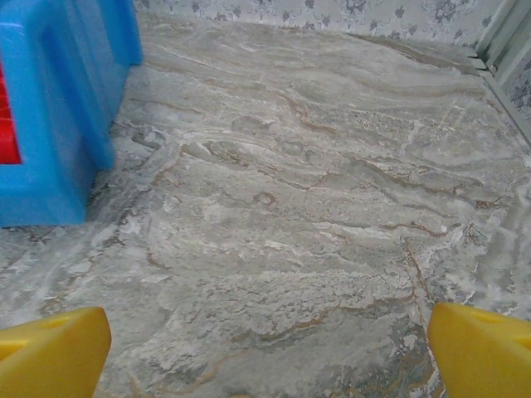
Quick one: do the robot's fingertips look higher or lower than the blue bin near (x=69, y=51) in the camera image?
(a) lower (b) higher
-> a
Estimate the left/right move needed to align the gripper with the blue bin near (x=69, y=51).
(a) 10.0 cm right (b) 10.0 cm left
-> b
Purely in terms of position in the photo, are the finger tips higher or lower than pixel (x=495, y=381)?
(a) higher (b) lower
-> a
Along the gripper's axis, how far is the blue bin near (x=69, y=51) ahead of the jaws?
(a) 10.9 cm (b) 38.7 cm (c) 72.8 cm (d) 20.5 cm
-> a
